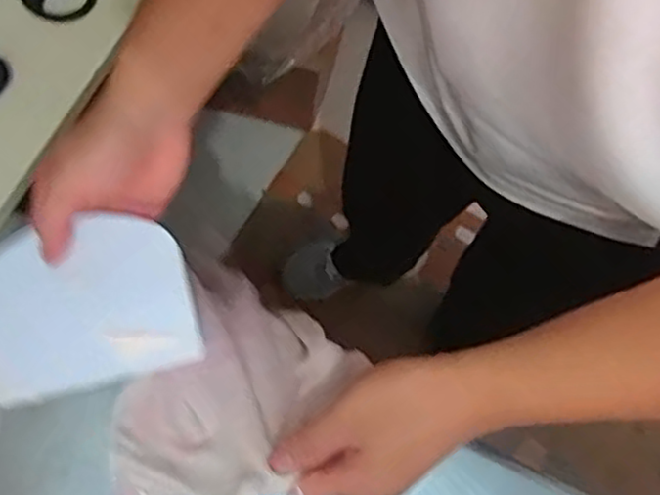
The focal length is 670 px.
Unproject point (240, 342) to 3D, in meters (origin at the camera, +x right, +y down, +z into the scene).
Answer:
(-0.057, 0.060, 0.416)

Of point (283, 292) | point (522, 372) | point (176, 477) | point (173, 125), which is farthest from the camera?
point (283, 292)

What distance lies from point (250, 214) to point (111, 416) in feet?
2.940

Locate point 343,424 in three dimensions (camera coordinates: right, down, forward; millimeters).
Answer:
(6, 91, 348)

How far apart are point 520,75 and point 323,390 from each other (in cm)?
19.9

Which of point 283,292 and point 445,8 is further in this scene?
point 283,292

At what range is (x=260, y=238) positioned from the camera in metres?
1.257

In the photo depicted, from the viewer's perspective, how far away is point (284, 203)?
1296 millimetres

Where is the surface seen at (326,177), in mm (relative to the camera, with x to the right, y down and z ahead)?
(-10, -137, 1315)

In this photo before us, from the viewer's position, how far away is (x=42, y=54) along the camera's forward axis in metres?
0.443

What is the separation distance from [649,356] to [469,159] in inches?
8.28

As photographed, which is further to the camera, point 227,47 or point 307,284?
point 307,284

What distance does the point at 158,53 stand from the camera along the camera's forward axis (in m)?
0.339

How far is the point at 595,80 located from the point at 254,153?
1.029 metres

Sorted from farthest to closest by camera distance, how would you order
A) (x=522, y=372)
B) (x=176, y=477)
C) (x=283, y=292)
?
(x=283, y=292)
(x=176, y=477)
(x=522, y=372)

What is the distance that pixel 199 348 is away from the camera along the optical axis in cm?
36.8

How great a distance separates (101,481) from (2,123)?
0.807ft

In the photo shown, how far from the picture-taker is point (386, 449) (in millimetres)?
331

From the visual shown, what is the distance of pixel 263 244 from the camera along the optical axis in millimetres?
1251

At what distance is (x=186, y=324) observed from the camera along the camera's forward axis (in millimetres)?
369

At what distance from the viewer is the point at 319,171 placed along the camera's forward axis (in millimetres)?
1319

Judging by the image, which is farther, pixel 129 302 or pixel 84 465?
pixel 84 465

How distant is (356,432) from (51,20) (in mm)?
348
